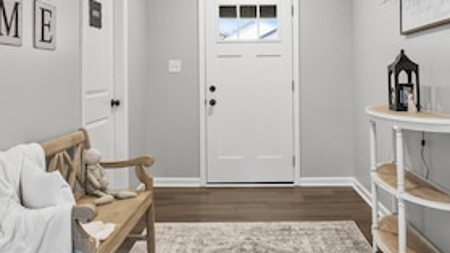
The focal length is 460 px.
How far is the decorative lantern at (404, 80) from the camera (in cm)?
270.7
